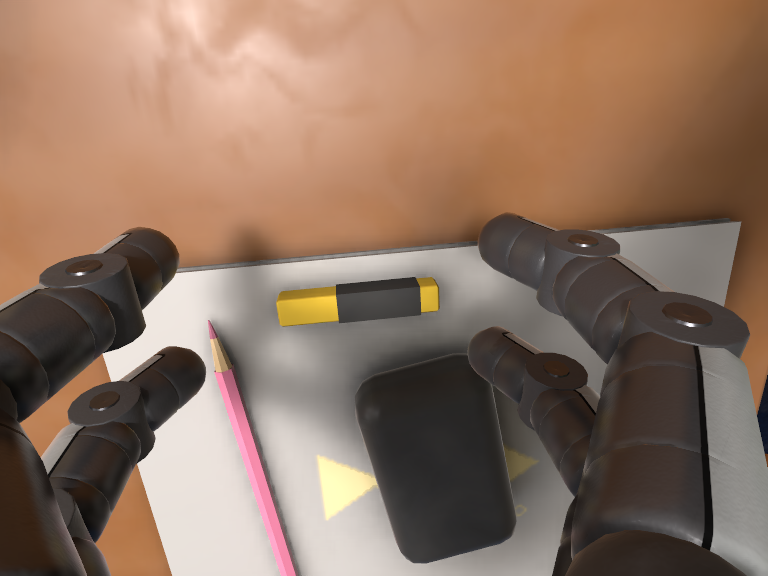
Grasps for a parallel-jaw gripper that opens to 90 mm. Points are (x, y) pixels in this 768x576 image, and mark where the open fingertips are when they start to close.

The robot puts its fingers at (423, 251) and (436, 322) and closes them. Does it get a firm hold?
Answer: Yes

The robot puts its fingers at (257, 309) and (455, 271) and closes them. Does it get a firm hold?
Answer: Yes

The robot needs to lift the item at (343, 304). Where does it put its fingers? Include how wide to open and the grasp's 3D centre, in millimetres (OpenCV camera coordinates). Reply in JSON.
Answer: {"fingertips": [[355, 257], [362, 336]], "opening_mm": 36, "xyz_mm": [-10, 4, 199]}

